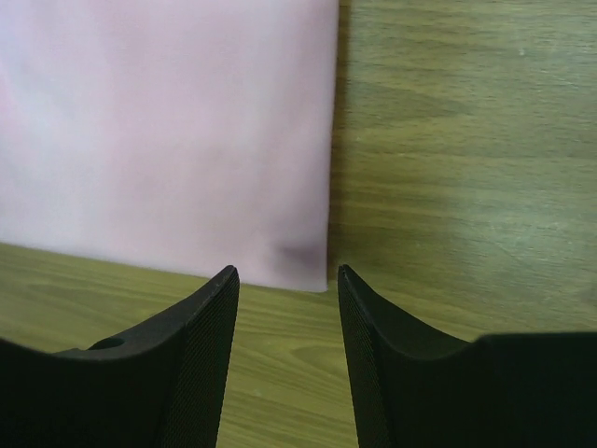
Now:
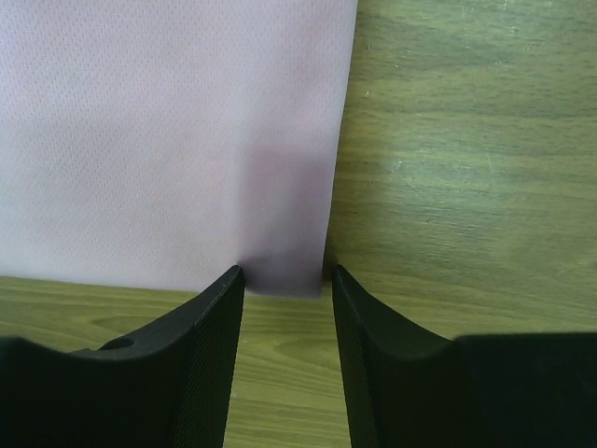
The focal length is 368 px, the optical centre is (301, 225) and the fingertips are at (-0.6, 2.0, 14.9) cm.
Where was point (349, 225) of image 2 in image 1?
[347, 245]
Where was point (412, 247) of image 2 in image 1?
[405, 267]
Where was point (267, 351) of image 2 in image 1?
[284, 354]
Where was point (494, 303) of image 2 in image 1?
[486, 326]
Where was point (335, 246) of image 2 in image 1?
[336, 256]
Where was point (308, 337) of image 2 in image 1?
[319, 344]
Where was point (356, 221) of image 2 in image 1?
[354, 241]
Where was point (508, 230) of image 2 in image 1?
[489, 255]
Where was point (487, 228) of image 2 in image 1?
[469, 253]
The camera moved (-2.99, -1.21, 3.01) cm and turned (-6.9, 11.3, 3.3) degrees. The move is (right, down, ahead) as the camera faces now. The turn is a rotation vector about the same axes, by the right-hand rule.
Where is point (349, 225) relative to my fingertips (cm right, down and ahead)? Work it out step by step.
Match in image 1: (347, 245)
Lens distortion: small
With the camera's turn undone = (347, 245) rotated by (6.9, -11.3, -3.3) degrees = (274, 200)
Shift in x = 274 - 349 = -75 px
Pixels from centre = 274 - 301 = -27 px
Depth = (focal length * move right - pixels from centre * move ahead) / shift = (368 * (-2.99) - (-27) * 3.01) / (-75) = (-1100.32 - (-81.27)) / (-75) = -1019.05 / (-75) = 13.6 cm
Right of the camera = (x - centre x) * depth / focal length = (349 - 301) * 13.6 / 368 = 1.8 cm
Down from the camera = (y - centre y) * depth / focal length = (225 - 225) * 13.6 / 368 = 0.0 cm
From the fingertips = (right, down, depth) - fingertips = (1.8, 0.0, 13.6) - (-0.6, 2.0, 14.9) = (2.4, -2.0, -1.3) cm
Is that point where the fingertips would close? no
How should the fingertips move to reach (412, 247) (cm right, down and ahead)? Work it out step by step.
Match in image 1: (405, 267)
Lens distortion: small
With the camera's turn undone = (405, 267) rotated by (6.9, -11.3, -3.3) degrees = (330, 218)
Shift in x = 330 - 412 = -82 px
Pixels from centre = 330 - 301 = 29 px
Depth = (focal length * move right - pixels from centre * move ahead) / shift = (368 * (-2.99) - 29 * 3.01) / (-82) = (-1100.32 - 87.29) / (-82) = -1187.61 / (-82) = 14.5 cm
Right of the camera = (x - centre x) * depth / focal length = (412 - 301) * 14.5 / 368 = 4.4 cm
Down from the camera = (y - centre y) * depth / focal length = (247 - 225) * 14.5 / 368 = 0.9 cm
From the fingertips = (right, down, depth) - fingertips = (4.4, 0.9, 14.5) - (-0.6, 2.0, 14.9) = (5.0, -1.1, -0.4) cm
Is that point where the fingertips would close? no
